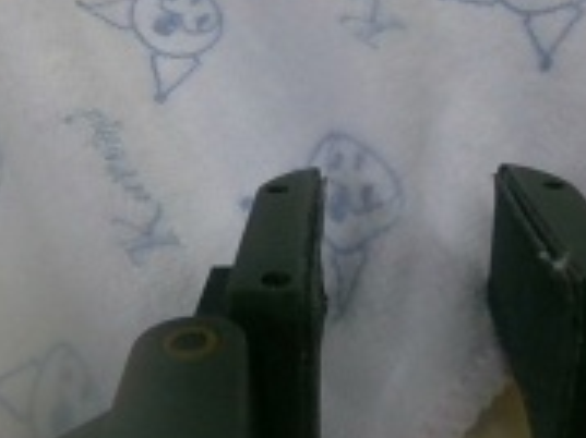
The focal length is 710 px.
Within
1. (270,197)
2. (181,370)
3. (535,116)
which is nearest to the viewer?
(181,370)

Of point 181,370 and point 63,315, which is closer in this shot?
point 181,370

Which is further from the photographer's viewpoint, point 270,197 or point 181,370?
point 270,197

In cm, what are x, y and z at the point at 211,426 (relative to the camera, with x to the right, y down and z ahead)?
(-0.7, 1.8, 6.2)

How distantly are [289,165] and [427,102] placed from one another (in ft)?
0.10

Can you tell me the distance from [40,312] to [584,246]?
108mm

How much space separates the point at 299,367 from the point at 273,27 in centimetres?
10.5

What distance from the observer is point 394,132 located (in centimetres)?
14.4

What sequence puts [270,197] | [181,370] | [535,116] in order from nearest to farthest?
1. [181,370]
2. [270,197]
3. [535,116]

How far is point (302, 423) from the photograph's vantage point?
8.1 cm

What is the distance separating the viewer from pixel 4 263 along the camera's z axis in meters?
0.16

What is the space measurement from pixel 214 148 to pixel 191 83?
1.9 centimetres

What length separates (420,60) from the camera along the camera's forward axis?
0.499 feet

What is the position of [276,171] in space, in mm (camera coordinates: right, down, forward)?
(-3, -10, 149)

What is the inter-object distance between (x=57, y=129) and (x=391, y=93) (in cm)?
7.6

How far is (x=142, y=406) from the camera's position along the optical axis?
0.212 feet

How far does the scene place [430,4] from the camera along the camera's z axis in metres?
0.16

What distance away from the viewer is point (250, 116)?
0.520ft

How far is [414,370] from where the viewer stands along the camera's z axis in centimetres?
11.8

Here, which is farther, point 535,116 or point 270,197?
point 535,116

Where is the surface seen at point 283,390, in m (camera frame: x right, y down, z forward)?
(-0.001, 0.019, 0.080)

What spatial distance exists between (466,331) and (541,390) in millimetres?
34

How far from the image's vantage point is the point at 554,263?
80mm
